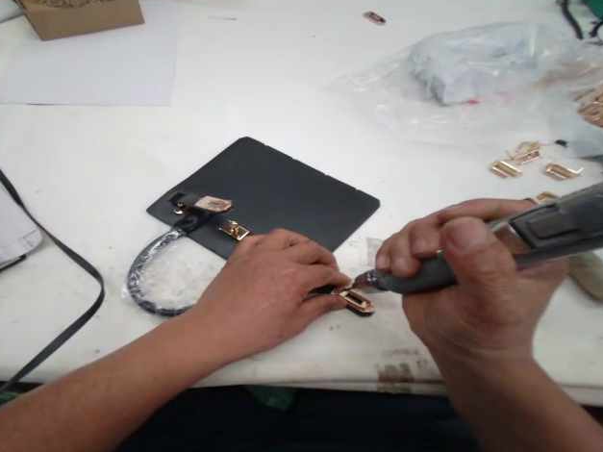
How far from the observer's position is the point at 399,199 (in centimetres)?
34.6

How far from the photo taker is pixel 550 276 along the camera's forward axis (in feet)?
0.610

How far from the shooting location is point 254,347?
0.641 feet

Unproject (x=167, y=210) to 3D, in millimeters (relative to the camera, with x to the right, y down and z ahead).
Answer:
(-139, -22, 294)

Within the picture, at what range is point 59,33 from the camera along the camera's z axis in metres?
0.384

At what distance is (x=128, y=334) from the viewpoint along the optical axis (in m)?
0.241

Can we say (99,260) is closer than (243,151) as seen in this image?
Yes

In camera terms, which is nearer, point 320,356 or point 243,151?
point 320,356

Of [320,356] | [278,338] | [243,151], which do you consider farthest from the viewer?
[243,151]

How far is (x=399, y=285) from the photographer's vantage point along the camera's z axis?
0.214 m

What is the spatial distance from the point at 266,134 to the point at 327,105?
0.312 ft

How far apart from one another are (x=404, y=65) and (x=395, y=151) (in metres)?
0.170

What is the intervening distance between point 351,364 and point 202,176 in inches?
11.06

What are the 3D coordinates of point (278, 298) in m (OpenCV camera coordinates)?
(-0.017, 0.065, 0.203)

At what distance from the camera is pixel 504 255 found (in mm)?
151

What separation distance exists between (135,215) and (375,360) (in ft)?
0.939

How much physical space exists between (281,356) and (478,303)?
168 mm

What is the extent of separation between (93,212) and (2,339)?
0.553ft

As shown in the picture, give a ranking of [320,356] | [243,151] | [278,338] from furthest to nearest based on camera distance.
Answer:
[243,151] > [320,356] > [278,338]

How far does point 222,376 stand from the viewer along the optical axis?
232mm

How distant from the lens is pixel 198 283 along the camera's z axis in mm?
270

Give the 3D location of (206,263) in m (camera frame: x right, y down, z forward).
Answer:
(-0.093, 0.048, 0.282)
